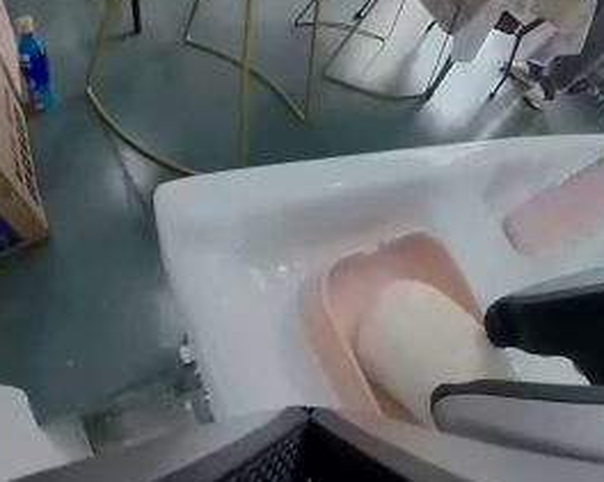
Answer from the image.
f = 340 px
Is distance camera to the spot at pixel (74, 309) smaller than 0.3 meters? no
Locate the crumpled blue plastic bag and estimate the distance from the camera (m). I can't see the crumpled blue plastic bag here.
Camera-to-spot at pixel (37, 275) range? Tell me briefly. Somewhere near 0.532 meters.
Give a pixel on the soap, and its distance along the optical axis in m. (417, 341), 0.130 meters
